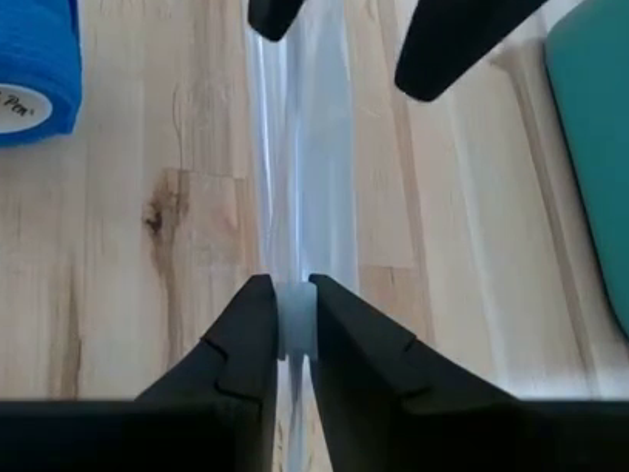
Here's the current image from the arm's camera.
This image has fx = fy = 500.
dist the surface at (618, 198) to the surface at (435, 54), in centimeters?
about 26.5 cm
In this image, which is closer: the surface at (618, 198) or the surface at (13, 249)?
the surface at (13, 249)
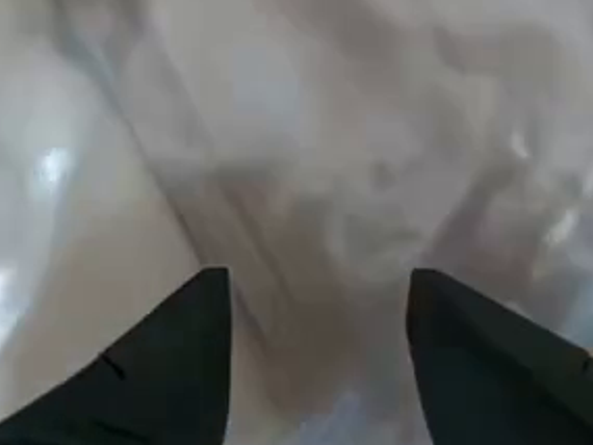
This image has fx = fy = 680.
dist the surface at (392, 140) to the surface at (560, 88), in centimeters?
about 3.1 cm
